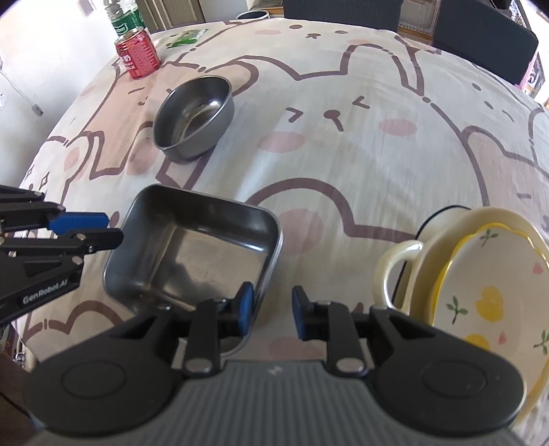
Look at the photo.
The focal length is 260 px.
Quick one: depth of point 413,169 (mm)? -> 234
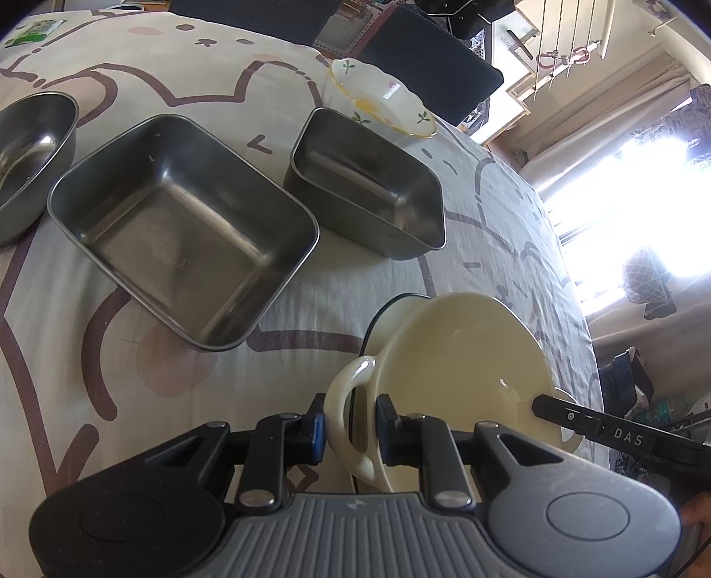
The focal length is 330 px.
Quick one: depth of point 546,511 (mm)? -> 51
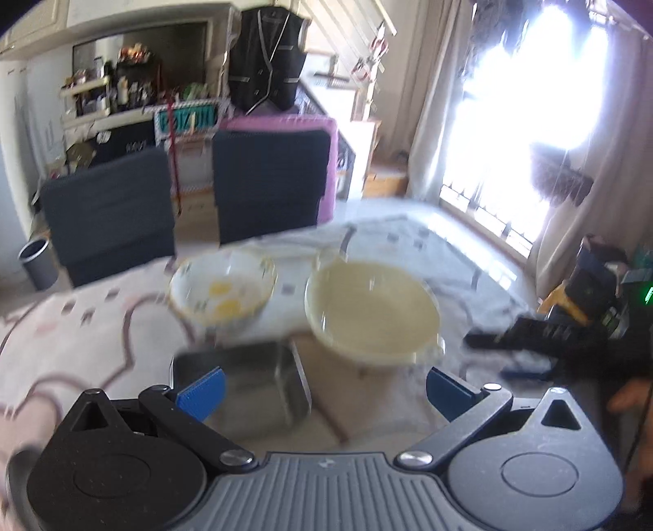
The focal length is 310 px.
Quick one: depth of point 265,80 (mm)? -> 1430
